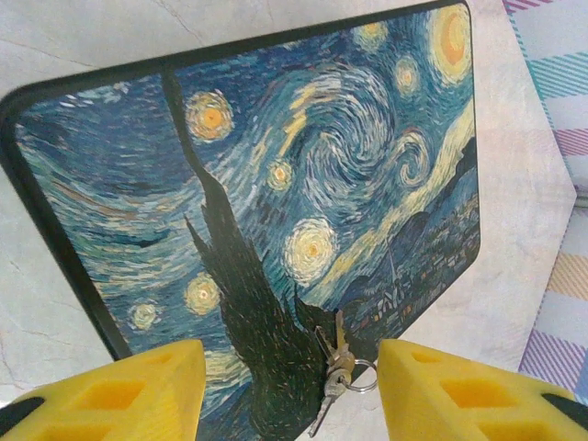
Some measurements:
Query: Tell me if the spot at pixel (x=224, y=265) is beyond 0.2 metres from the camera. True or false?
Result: false
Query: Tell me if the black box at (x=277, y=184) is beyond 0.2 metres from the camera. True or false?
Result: false
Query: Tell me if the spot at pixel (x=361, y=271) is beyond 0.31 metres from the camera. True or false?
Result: false
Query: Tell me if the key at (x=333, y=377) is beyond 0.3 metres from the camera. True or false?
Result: false
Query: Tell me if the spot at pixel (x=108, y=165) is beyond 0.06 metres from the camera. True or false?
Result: true
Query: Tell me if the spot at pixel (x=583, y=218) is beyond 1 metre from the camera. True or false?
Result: false
